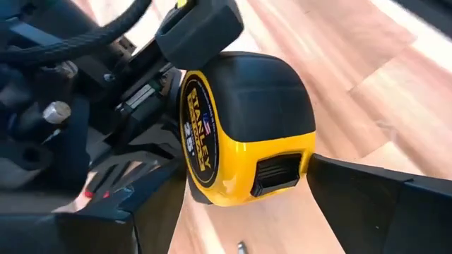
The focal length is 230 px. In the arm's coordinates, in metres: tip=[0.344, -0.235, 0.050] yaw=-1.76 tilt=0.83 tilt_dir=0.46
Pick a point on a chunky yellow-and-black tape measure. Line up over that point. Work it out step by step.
Chunky yellow-and-black tape measure: pixel (244, 130)
Spot straight below the gripper: (249, 169)
Offset right in the image ≈ 0.011 m (measured parallel to the ground, though from here the point appears left of the landing spot)
Offset up in the image ≈ 0.012 m
Image right, in the arm's axes = (cos(yaw), sin(yaw)) = (cos(-1.76), sin(-1.76)) = (-0.188, -0.982)
Image up, in the arm's axes = (-sin(yaw), cos(yaw)) = (0.982, -0.188)
Move = offset right * image right + offset up * image up = 0.011 * (-0.188, -0.982) + 0.012 * (0.982, -0.188) = (0.010, -0.013) m
New position = tip + move = (0.344, -0.235) + (0.010, -0.013) = (0.354, -0.248) m
Length of the move = sqrt(0.010^2 + (-0.013)^2) = 0.016 m
Lined up already (within 0.02 m)? 0.016 < 0.02, so yes
